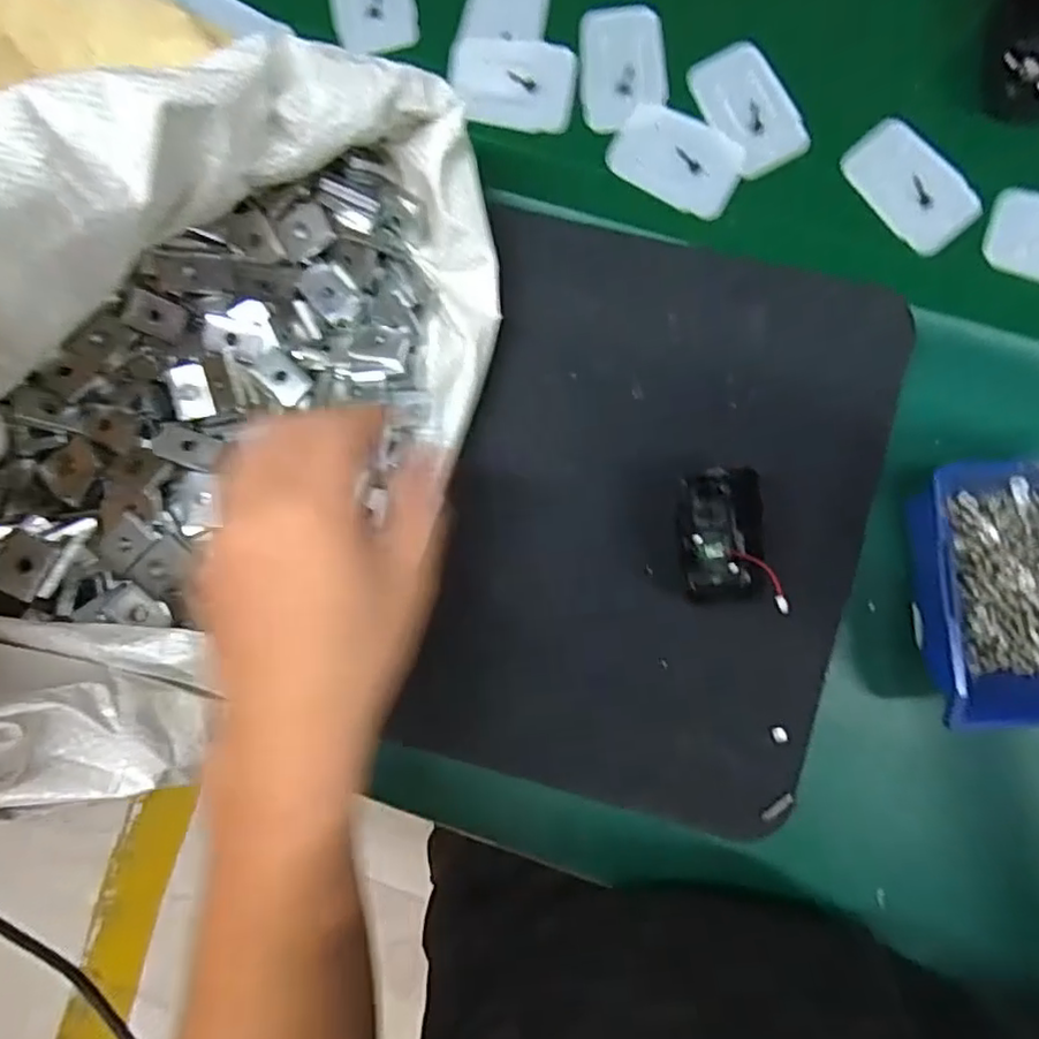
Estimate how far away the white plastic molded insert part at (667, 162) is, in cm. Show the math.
Edges: (616, 131), (733, 193)
Actual span ≈ 7.4 cm
Span in pixels = √((733 - 616)² + (193 - 131)²) = 132 px
Focal length ≈ 700 px
Depth = focal length · actual span / span in pixels = 700 · 7.4 / 132 = 39.2 cm
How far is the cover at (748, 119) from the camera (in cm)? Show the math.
Edges: (714, 54), (783, 165)
Actual span ≈ 7.3 cm
Span in pixels = √((783 - 714)² + (165 - 54)²) = 131 px
Depth = focal length · actual span / span in pixels = 700 · 7.3 / 131 = 39.0 cm
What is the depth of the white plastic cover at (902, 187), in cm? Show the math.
Edges: (864, 135), (957, 237)
Actual span ≈ 7.5 cm
Span in pixels = √((957 - 864)² + (237 - 135)²) = 138 px
Depth = focal length · actual span / span in pixels = 700 · 7.5 / 138 = 38.0 cm
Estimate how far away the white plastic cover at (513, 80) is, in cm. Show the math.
Edges: (451, 82), (575, 82)
Actual span ≈ 7.1 cm
Span in pixels = 575 - 451 = 124 px
Depth = focal length · actual span / span in pixels = 700 · 7.1 / 124 = 40.1 cm
